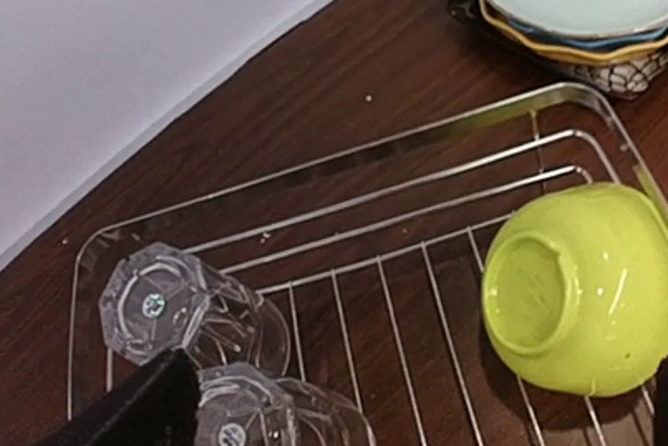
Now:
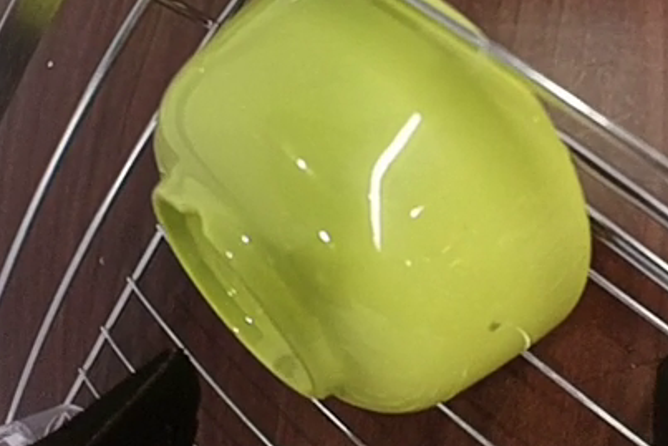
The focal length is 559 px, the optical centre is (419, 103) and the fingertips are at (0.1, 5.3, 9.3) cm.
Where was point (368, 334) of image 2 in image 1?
[590, 330]
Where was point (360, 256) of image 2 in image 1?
[606, 298]
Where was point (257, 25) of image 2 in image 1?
[607, 200]
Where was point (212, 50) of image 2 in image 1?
[583, 197]
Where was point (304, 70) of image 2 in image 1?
[621, 227]
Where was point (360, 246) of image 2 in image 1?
[608, 295]
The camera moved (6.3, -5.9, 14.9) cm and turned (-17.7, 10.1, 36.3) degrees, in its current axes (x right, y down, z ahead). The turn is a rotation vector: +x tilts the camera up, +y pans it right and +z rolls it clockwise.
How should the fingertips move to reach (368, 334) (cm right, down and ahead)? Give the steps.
In image 1: (590, 330)
Lens distortion: large, but it mostly cancels out here
With the camera's turn undone = (590, 330) rotated by (17.7, -10.1, -36.3) degrees = (527, 50)
Parallax in y = 50 − 334 = -284 px
Pixels from centre = 50 − 103 = -53 px
Depth = (focal length × move down − pixels from centre × move ahead) ÷ parallax = (559 × (-5.9) − (-53) × 14.9) ÷ (-284) = (-3298.1 − (-789.7)) ÷ (-284) = -2508.4 ÷ (-284) = 8.8 cm
Right of the camera ≈ -0.9 cm
Down from the camera ≈ 3.9 cm
Offset = (right, down, depth) − fingertips = (-0.9, 3.9, 8.8) − (0.1, 5.3, 9.3) = (-1.0, -1.4, -0.5) cm
Between the fingers? maybe
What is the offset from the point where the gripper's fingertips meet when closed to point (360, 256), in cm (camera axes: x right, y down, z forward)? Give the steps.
In image 1: (606, 298)
Lens distortion: large, but it mostly cancels out here
With the camera's turn undone = (606, 298) rotated by (17.7, -10.1, -36.3) degrees = (524, 17)
Parallax in y = 17 − 256 = -239 px
Pixels from centre = 17 − 103 = -86 px
Depth = (focal length × move down − pixels from centre × move ahead) ÷ parallax = (559 × (-5.9) − (-86) × 14.9) ÷ (-239) = (-3298.1 − (-1281.4)) ÷ (-239) = -2016.7 ÷ (-239) = 8.4 cm
Right of the camera = (x − centre x) × depth ÷ focal length = (360 − 419) × 8.4 ÷ 559 = -0.9 cm
Down from the camera = (y − centre y) × depth ÷ focal length = (256 − 103) × 8.4 ÷ 559 = 2.3 cm
Offset = (right, down, depth) − fingertips = (-0.9, 2.3, 8.4) − (0.1, 5.3, 9.3) = (-1.0, -3.0, -0.9) cm
Between the fingers? no
